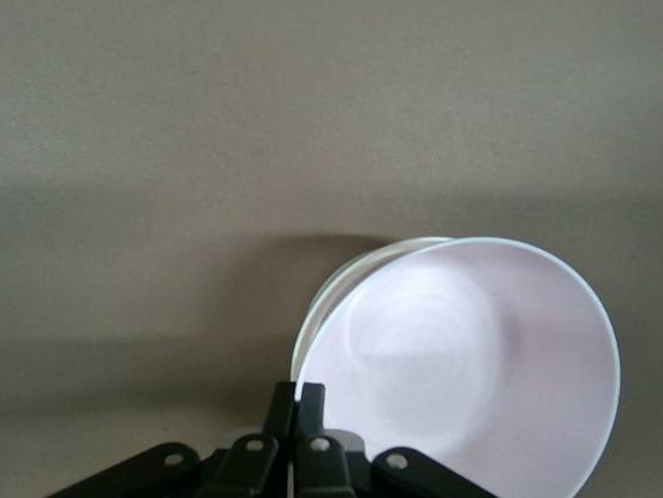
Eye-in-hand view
From the camera, how far is pixel <370, 387> in inches? Answer: 8 inches.
Please tell me the depth of pixel <440, 472> as seen from the camera. (in inches) Answer: 4 inches.
Depth estimate for pixel <225, 217>, please. (in inches) Answer: 9 inches.
Estimate depth: pixel <463, 233>. (in inches) Answer: 9 inches.
Camera distance of pixel <76, 89> in inches? Answer: 8 inches.
How far apart, point to point, are pixel <225, 217> and pixel <76, 89> in inches? Answer: 3 inches.
